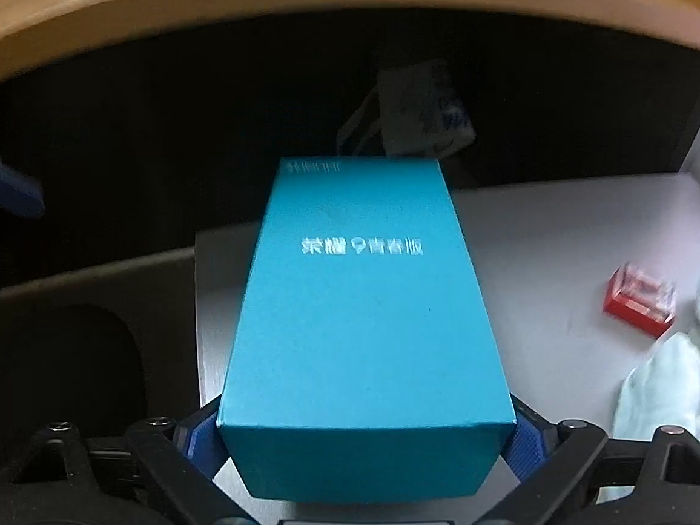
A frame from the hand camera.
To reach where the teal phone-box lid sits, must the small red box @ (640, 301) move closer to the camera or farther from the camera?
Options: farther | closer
closer
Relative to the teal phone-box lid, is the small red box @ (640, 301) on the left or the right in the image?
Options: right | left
right
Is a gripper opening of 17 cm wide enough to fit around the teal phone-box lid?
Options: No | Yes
Yes
